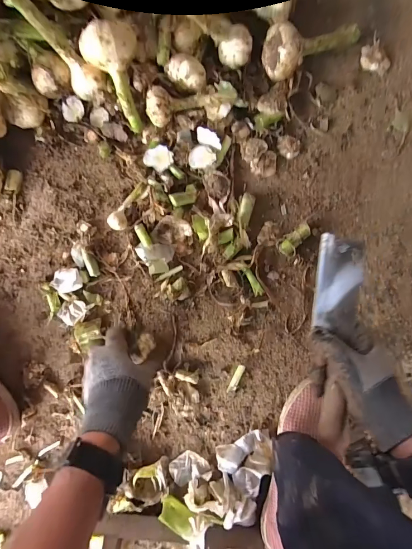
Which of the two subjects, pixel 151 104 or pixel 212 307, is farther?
pixel 212 307

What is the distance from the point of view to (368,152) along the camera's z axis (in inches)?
17.84

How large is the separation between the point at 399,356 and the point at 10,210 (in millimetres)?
601

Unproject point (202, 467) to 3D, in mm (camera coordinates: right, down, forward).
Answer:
(-5, 281, 470)

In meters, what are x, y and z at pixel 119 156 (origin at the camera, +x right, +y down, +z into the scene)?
(-0.123, -0.169, 0.462)

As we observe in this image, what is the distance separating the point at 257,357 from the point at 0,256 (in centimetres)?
40.6

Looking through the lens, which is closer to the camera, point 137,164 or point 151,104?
point 151,104

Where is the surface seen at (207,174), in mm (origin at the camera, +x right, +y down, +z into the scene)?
(2, -139, 451)

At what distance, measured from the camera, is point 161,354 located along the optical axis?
466 mm

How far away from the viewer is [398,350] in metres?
0.464

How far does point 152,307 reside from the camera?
473 millimetres

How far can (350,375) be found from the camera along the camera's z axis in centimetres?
34.4

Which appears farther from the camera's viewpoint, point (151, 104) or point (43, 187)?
point (43, 187)

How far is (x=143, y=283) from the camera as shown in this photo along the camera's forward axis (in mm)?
471

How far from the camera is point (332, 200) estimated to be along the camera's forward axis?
1.513 feet

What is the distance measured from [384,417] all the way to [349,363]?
0.192 ft

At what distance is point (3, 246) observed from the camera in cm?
47.9

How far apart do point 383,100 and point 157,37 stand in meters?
0.315

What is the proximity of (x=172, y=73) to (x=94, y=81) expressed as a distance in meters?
0.100

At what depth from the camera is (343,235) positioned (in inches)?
18.19

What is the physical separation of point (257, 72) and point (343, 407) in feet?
1.445
